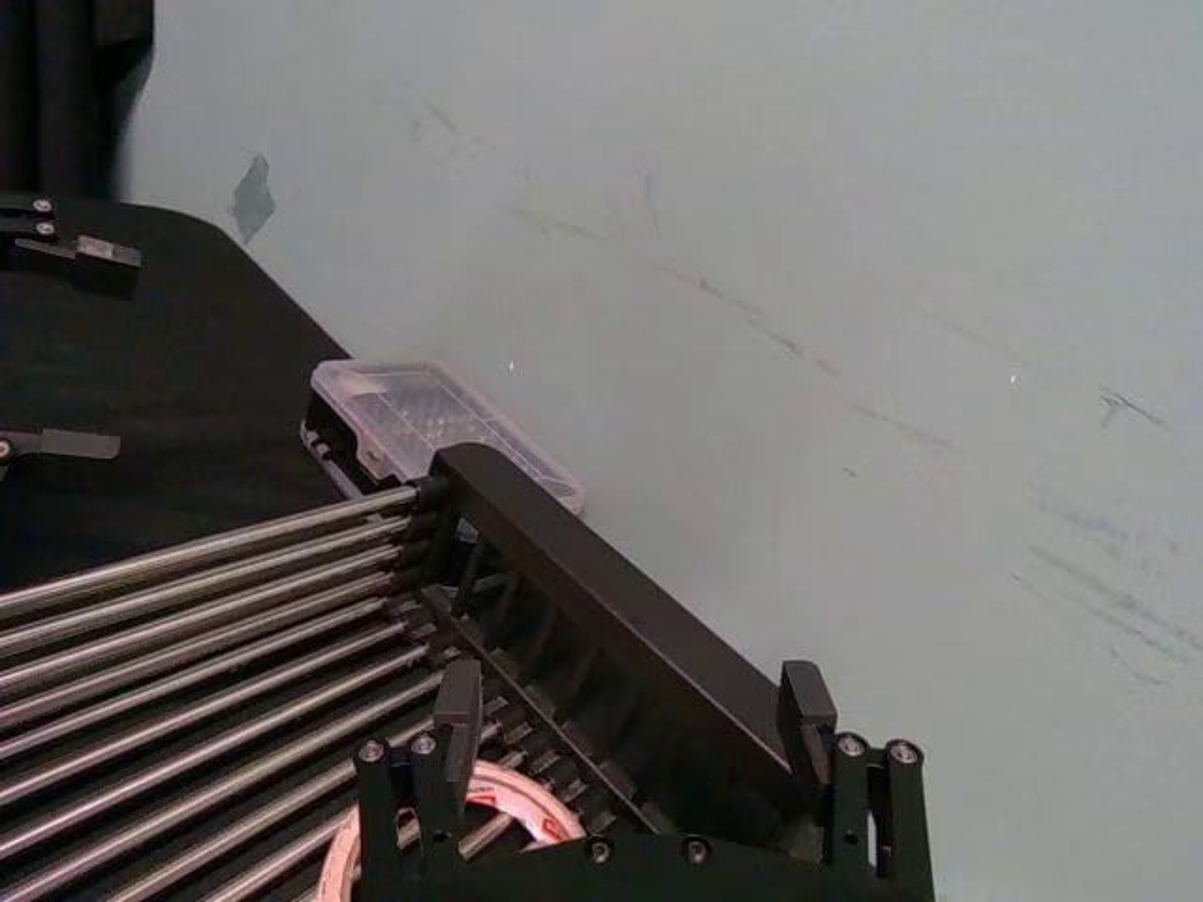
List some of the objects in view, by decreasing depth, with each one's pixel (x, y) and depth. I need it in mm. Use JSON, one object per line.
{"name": "clear plastic box", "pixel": [399, 416], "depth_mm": 419}
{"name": "roll of tape", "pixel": [547, 820], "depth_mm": 265}
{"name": "black metal roller rack", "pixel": [187, 722], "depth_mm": 260}

